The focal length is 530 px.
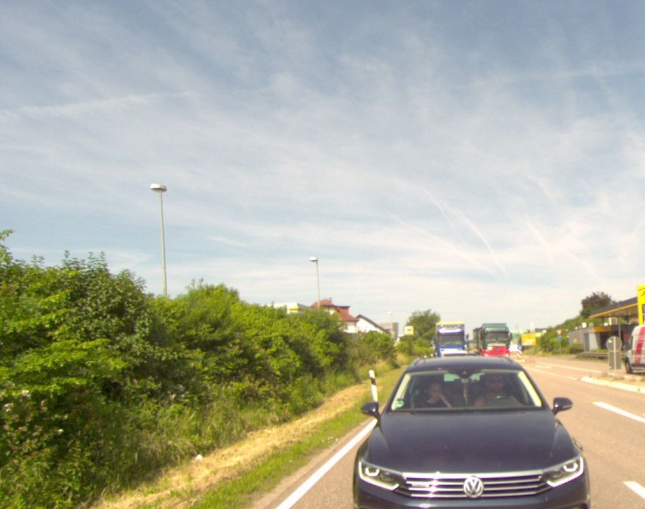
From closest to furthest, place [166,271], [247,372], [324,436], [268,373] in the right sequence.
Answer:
[324,436] → [247,372] → [268,373] → [166,271]

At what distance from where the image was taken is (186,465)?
391 inches

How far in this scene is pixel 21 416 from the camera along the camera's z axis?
24.7 ft

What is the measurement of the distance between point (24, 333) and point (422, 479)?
6.19 meters

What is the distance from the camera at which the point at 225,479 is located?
7.21 metres

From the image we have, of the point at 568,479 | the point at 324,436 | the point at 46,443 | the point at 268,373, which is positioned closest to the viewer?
the point at 568,479

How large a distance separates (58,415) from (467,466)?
7096 mm

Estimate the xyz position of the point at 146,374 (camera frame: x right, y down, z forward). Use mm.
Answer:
(-3395, 2491, 11650)

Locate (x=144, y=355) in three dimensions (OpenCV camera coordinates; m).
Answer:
(-3.47, 2.15, 11.89)

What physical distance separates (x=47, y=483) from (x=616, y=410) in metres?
11.2

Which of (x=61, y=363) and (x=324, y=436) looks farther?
(x=324, y=436)

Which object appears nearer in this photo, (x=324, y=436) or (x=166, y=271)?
(x=324, y=436)

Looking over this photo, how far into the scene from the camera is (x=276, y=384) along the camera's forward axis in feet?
54.4

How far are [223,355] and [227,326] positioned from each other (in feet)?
4.23

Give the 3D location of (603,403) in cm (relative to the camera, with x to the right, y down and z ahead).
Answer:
(757, 388, 1262)

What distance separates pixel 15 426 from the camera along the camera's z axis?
7.56 m

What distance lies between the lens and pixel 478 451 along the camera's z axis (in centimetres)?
369

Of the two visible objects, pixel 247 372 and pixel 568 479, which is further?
pixel 247 372

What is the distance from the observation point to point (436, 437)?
427 cm

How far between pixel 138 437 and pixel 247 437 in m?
2.90

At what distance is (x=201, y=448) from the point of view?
424 inches

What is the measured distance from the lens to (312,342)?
21497 mm

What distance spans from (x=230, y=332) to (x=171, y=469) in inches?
242
